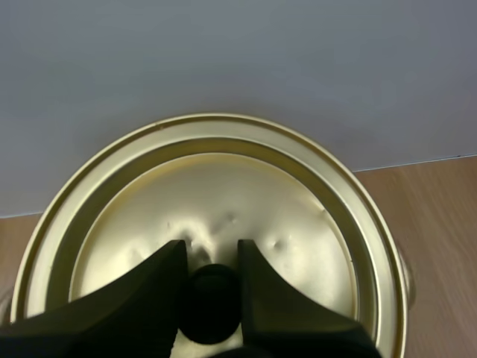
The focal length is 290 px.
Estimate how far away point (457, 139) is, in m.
0.23
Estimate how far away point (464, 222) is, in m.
0.25
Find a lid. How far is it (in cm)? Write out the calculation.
Position in the image: (212, 180)
Edge pixels: (47, 210), (393, 243)
Span in the image = √((393 − 47)² + (243 − 210)²) = 348 px
True span ≈ 16.2 cm
Depth = focal length × true span / span in the image = 290 × 16.2 / 348 = 13.5 cm
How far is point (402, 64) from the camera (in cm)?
14.3
